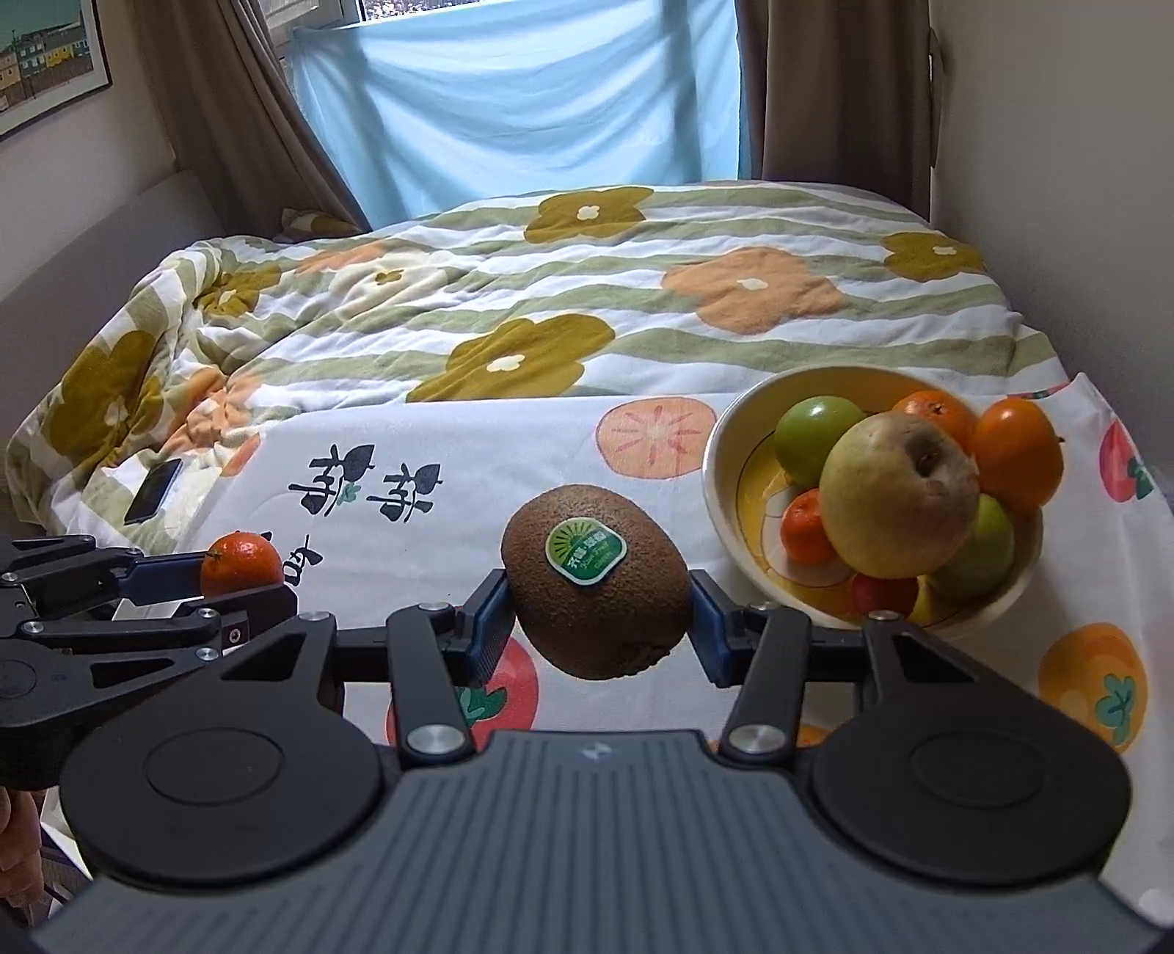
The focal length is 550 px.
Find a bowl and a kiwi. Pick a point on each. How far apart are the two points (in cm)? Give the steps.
Bowl: pixel (723, 470), depth ≈ 29.7 cm
Kiwi: pixel (596, 579), depth ≈ 12.0 cm
Gap across the image ≈ 7.3 cm
Depth gap = 29.7 - 12.0 = 17.7 cm
Total distance = sqrt(gap across the image^2 + depth gap^2) = sqrt(7.3^2 + 17.7^2) = 19.1 cm
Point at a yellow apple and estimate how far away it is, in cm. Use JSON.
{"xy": [899, 495], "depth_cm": 18.6}
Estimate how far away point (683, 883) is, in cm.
3.6
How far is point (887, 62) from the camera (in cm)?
97.5
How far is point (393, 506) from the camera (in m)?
0.346
